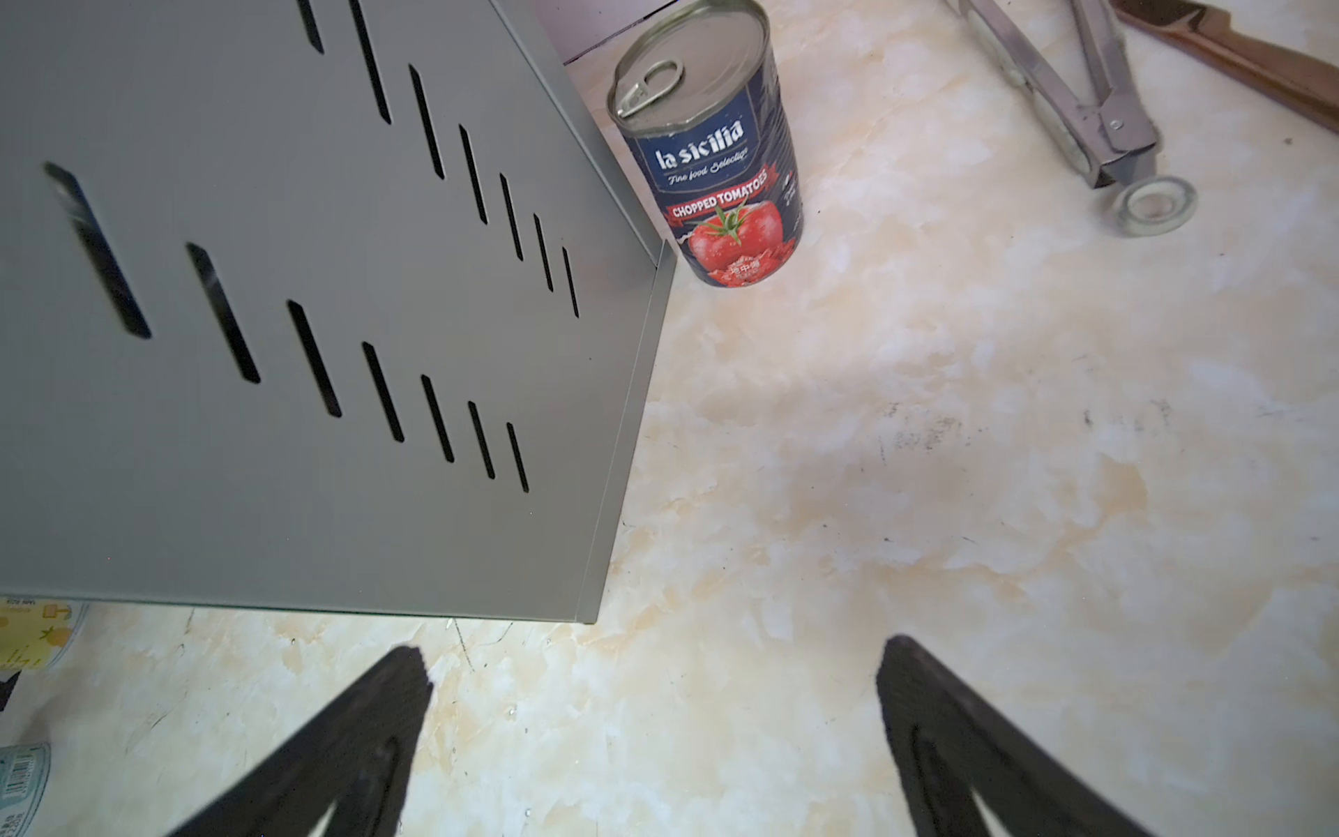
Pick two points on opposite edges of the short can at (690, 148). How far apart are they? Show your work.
Actual size ≈ 7.3 cm
Opposite edges: (636, 160), (788, 129)
Apparent size = √((788 − 636)² + (160 − 129)²) = 155 px
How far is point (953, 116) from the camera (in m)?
0.26
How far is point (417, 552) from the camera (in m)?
0.15
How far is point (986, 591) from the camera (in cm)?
17.7
